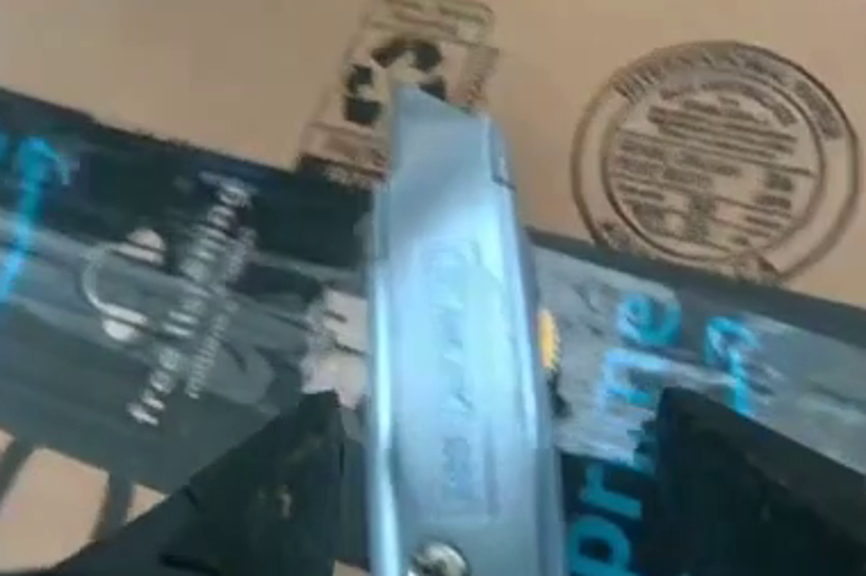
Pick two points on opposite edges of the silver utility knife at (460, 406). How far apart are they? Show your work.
Actual size ≈ 3.1 cm
Endpoints: (369, 415), (551, 398)
Size in pixels = √((551 - 369)² + (415 - 398)²) = 183 px
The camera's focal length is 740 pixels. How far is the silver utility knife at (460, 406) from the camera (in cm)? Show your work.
Depth = focal length · actual size / size in pixels = 740 · 3.1 / 183 = 12.5 cm
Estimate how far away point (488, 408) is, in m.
0.12
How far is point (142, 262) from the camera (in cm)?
15.6
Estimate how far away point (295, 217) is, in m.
0.15
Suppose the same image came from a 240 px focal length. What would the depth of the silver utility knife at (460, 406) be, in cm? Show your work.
Depth = focal length · actual size / size in pixels = 240 · 3.1 / 183 = 4.1 cm
